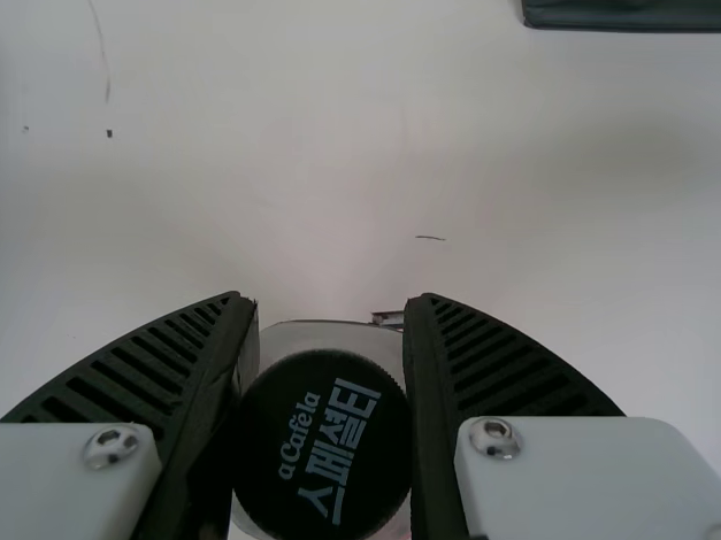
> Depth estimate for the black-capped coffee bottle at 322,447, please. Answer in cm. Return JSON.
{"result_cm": 9.3}
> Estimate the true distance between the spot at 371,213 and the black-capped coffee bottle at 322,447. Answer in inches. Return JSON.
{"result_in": 10.9}
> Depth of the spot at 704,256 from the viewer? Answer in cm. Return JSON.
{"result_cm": 39.4}
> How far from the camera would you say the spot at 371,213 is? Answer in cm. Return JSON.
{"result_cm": 35.7}
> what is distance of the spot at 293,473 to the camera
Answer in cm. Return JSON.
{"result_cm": 9.3}
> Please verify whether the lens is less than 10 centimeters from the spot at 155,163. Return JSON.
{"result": false}
